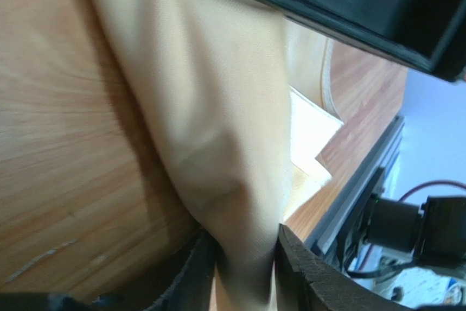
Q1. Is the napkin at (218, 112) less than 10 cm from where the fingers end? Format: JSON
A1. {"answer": true}

